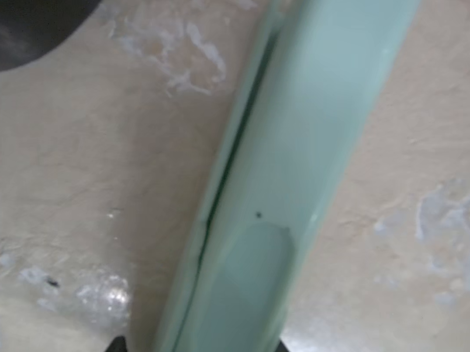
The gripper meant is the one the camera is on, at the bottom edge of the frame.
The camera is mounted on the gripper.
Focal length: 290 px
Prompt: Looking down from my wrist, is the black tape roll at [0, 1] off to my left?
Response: Yep.

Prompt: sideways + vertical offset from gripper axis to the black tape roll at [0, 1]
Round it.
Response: Left by 4 cm; up by 9 cm.

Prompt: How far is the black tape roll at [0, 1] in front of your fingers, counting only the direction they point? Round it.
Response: Approx. 1 cm.

